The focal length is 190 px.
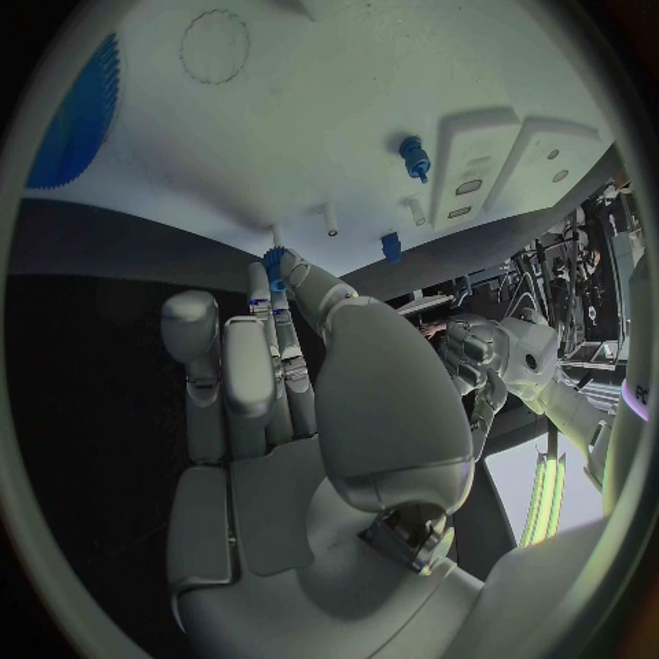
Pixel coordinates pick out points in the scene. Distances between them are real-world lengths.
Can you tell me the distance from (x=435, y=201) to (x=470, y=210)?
0.051 meters

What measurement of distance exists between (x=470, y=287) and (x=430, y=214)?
48.94 inches

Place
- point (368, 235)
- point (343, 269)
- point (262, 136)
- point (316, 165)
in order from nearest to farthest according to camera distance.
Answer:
point (262, 136), point (316, 165), point (368, 235), point (343, 269)

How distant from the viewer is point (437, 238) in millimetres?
215

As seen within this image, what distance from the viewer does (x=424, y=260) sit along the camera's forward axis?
0.298 metres

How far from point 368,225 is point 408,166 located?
3.16 inches

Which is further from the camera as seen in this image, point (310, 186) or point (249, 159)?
point (310, 186)

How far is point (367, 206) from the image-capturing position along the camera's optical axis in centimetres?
13.6

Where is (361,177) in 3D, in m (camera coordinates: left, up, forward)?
(-0.024, 0.080, 0.105)

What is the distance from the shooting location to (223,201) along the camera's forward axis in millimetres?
92

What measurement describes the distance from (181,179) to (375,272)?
29.6 centimetres

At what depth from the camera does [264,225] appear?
12.7 centimetres

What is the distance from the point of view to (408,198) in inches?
5.15

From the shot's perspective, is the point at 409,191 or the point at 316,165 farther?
the point at 409,191

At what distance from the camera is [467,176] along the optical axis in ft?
0.312

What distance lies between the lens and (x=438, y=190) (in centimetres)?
11.5

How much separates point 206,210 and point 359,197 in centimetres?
10.5

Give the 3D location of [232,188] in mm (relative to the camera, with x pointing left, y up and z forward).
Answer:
(53, 64, 87)

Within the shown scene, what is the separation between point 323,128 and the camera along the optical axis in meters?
0.069

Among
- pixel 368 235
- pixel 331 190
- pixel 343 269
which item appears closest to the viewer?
pixel 331 190

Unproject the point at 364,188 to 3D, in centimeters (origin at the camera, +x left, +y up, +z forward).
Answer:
(-2.8, 7.9, 11.5)

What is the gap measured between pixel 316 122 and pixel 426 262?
31.9cm

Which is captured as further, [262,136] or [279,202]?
[279,202]
